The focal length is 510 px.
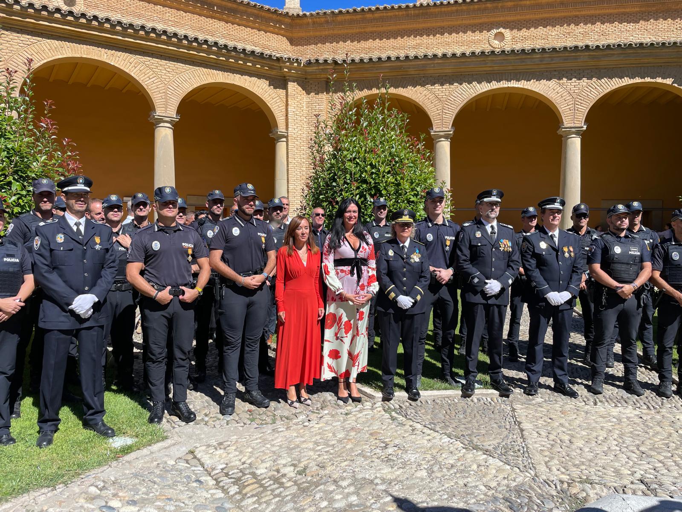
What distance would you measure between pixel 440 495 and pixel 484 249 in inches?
115

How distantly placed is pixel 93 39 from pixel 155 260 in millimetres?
11068

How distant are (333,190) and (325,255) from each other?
2464mm

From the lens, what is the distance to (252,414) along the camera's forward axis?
4953mm

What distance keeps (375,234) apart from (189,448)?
365cm

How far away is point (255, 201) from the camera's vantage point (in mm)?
5301

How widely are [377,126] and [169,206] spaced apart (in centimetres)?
387

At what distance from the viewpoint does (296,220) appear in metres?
5.14

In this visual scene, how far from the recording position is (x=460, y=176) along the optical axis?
2002 centimetres

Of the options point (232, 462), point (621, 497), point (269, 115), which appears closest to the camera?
point (621, 497)

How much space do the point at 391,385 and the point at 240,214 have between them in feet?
7.79

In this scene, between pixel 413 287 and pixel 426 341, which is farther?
pixel 426 341

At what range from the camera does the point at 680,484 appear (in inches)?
141

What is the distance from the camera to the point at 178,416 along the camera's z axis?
4840mm

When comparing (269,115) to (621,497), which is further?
(269,115)

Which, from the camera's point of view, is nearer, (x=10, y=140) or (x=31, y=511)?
(x=31, y=511)

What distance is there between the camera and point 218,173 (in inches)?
779

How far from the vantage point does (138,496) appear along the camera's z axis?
335 cm

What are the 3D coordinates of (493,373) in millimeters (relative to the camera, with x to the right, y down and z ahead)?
(1711, 1310, 5676)

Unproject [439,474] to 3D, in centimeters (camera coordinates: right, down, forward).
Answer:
(71, 157, 363)

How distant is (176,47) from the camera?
14.1 meters

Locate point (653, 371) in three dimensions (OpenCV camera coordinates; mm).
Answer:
(4050, 1499, 6566)

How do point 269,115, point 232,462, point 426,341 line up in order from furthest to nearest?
point 269,115, point 426,341, point 232,462
